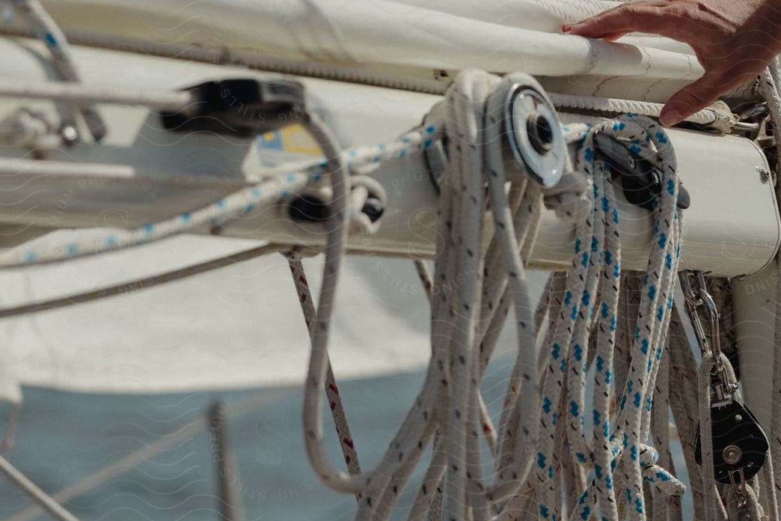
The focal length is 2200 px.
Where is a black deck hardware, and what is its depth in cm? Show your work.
Location: (240, 107)
Opposite edges: (161, 115), (304, 100)
Apparent size = sqrt((304 - 161)^2 + (115 - 100)^2) = 144 px
True size ≈ 11.0 cm
Distance from the camera = focal length * true size / apparent size = 2200 * 11.0 / 144 = 168.1 cm
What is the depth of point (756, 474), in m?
2.261
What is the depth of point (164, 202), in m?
1.664
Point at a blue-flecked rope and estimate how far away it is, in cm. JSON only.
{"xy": [604, 402], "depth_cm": 192.6}
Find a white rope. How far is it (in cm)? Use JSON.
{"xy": [450, 395], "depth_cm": 175.6}
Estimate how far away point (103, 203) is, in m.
1.645
